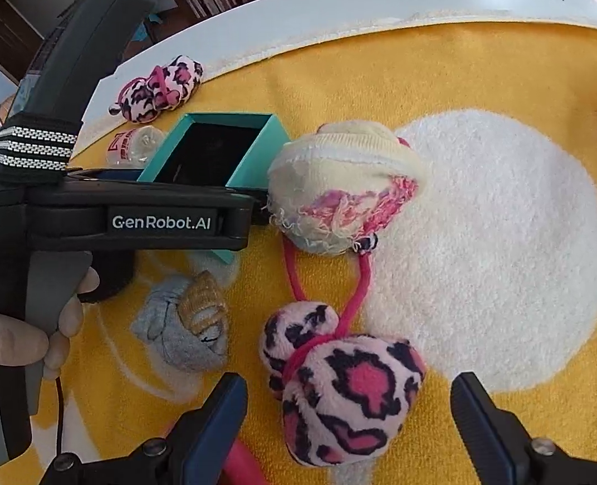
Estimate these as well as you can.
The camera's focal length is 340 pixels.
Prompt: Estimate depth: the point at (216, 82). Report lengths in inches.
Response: 11.1 in.

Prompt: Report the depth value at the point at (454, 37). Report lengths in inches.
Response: 8.3 in.

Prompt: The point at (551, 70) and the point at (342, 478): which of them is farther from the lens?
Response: The point at (551, 70).

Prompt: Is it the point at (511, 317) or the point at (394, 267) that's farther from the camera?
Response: The point at (394, 267).

